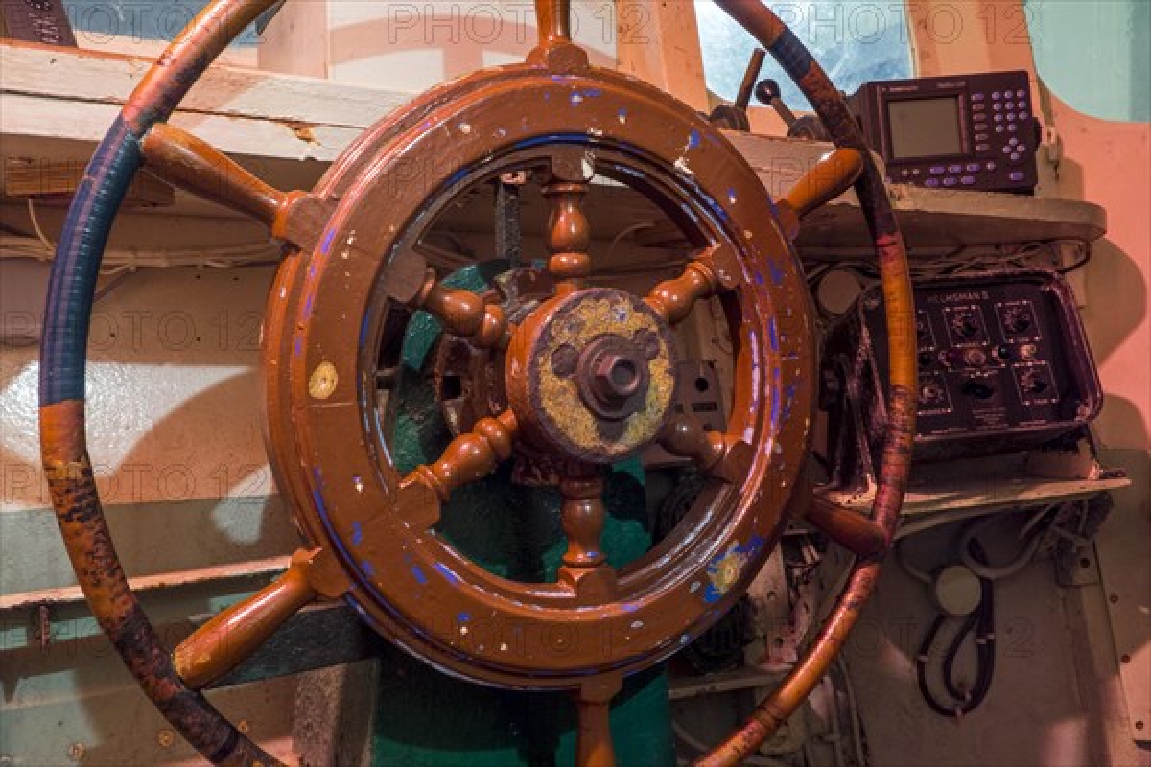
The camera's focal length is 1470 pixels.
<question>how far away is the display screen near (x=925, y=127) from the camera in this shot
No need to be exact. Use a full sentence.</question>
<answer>In this image, the depth of the display screen near (x=925, y=127) is roughly 1.8 m.</answer>
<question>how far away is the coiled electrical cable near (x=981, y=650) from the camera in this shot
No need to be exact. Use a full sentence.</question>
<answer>In this image, the depth of the coiled electrical cable near (x=981, y=650) is roughly 2.0 m.</answer>
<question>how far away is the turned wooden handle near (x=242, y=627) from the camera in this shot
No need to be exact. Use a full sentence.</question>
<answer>In this image, the depth of the turned wooden handle near (x=242, y=627) is roughly 1.1 m.</answer>
